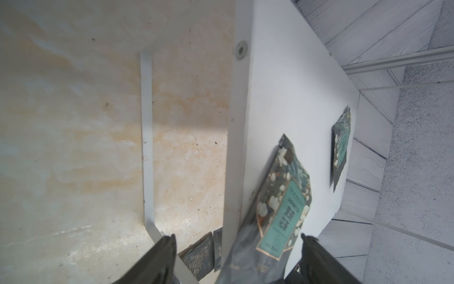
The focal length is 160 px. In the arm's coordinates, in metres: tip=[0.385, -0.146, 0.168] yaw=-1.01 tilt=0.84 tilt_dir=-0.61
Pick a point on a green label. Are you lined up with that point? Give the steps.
Green label: at (294, 206)
Going straight down, the gripper lands at: (232, 240)
Offset right in the picture ≈ 0.041 m
Offset up in the picture ≈ 0.012 m
Picture right, in the arm's axes = (cos(yaw), sin(yaw)) = (cos(-1.01), sin(-1.01)) = (0.532, -0.847)
Picture up, in the arm's axes = (-sin(yaw), cos(yaw)) = (0.847, 0.532)
Move = offset right * picture right + offset up * picture up = 0.041 * (0.532, -0.847) + 0.012 * (0.847, 0.532) = (0.032, -0.028) m
Target = tip + move = (0.385, -0.146) + (0.032, -0.028) = (0.417, -0.174) m
Length of the move = sqrt(0.032^2 + (-0.028)^2) = 0.043 m
Lined up (within 0.02 m)? 0.043 >= 0.02, so no
